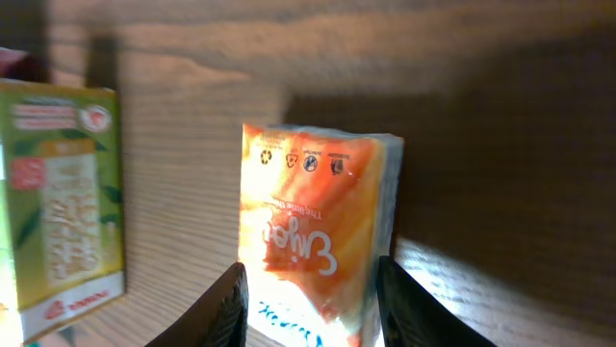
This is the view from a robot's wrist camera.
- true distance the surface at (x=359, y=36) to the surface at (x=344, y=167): 5.1 centimetres
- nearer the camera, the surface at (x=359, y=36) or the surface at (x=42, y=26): the surface at (x=359, y=36)
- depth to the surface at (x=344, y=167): 8.5 centimetres
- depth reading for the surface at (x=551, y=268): 8.9 centimetres
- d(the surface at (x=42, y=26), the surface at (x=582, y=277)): 30.6 centimetres
